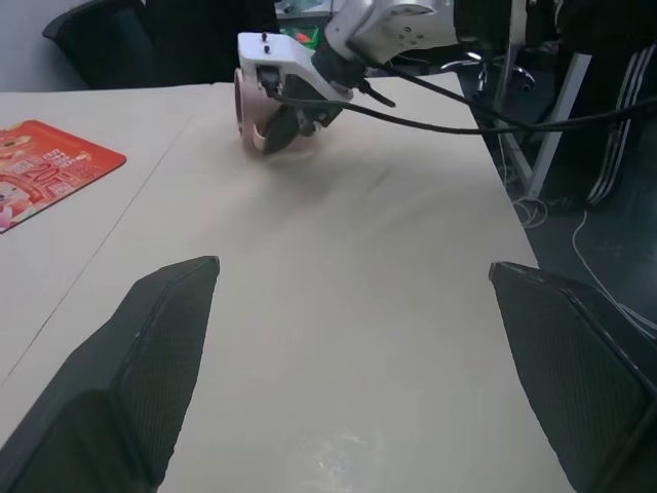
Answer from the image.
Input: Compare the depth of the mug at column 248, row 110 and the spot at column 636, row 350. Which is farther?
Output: The mug at column 248, row 110.
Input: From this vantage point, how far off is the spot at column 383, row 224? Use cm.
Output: About 37.3 cm.
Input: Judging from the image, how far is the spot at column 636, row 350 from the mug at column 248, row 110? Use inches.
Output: About 16.0 in.
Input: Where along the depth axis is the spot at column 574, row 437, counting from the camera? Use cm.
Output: About 6.9 cm.
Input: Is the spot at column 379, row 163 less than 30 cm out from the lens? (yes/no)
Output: No.
